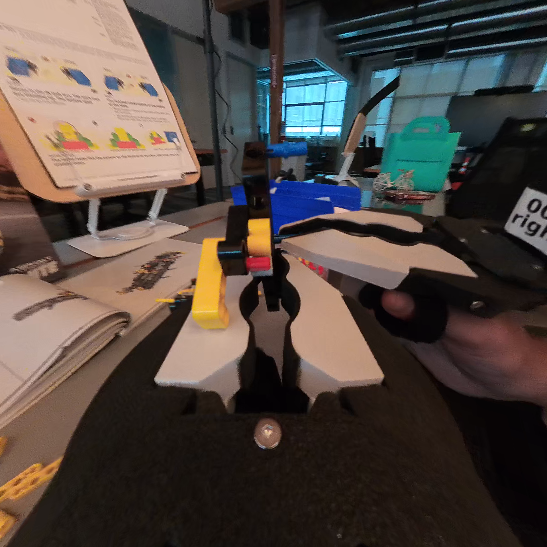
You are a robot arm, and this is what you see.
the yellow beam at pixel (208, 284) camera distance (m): 0.074
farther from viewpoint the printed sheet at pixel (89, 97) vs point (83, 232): point (83, 232)
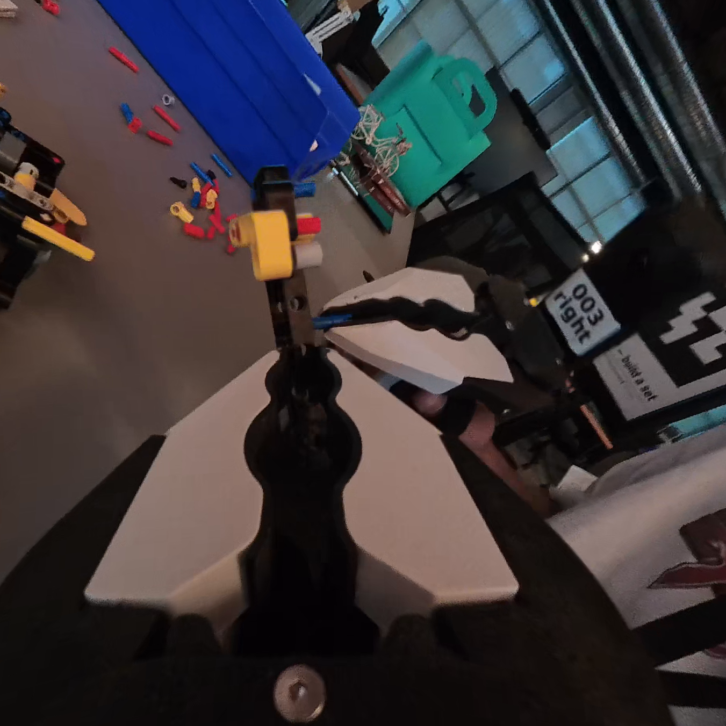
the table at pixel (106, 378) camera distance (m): 0.179
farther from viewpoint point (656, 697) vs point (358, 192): point (358, 192)
